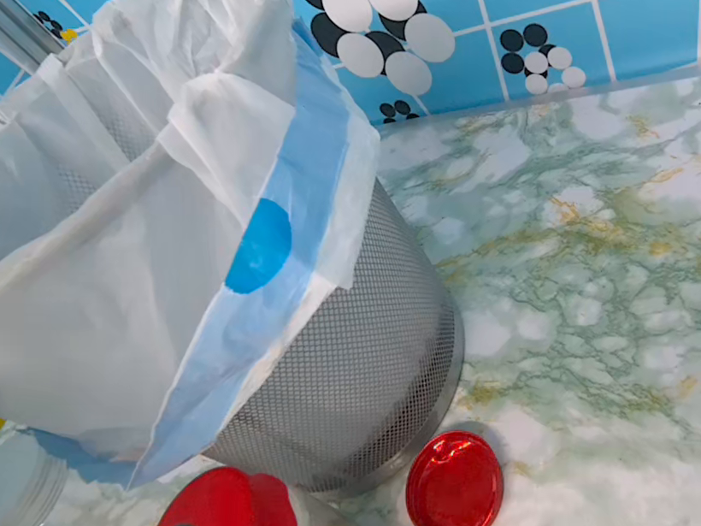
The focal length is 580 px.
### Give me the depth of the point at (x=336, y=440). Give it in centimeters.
Maybe 38.0cm.

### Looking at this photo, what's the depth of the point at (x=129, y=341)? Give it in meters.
Depth: 0.253m.

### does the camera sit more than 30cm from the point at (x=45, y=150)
yes

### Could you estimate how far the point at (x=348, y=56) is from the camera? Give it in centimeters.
Roughly 66.0cm from the viewpoint.

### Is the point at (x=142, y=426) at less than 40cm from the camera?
yes

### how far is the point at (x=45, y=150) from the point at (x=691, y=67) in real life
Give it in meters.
I'd say 0.509m.

